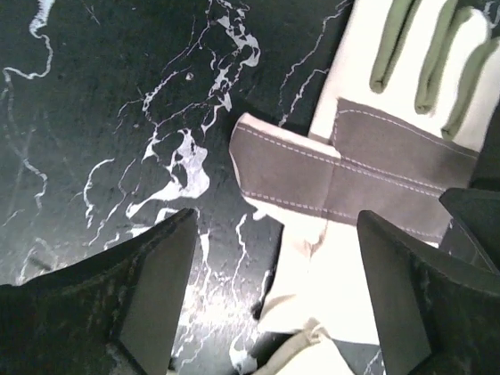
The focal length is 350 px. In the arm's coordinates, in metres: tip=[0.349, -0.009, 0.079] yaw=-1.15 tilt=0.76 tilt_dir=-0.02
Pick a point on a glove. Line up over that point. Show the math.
Glove: pixel (419, 77)
Spot straight below the gripper: (241, 188)
Error right in the image: about 0.116 m
Error up in the image: about 0.064 m
Image right, in the arm's axes = (cos(yaw), sin(yaw)) = (cos(-1.15), sin(-1.15)) = (0.408, -0.913)
Image up, in the arm's axes = (-sin(yaw), cos(yaw)) = (0.913, 0.408)
Move = error right * image right + error up * image up = 0.116 * (0.408, -0.913) + 0.064 * (0.913, 0.408) = (0.106, -0.080) m
Target = tip + move = (0.349, -0.009) + (0.106, -0.080) = (0.455, -0.089) m
Length of the move = sqrt(0.106^2 + (-0.080)^2) = 0.133 m
Lined up to begin with (within 0.02 m)? 0.133 >= 0.02, so no
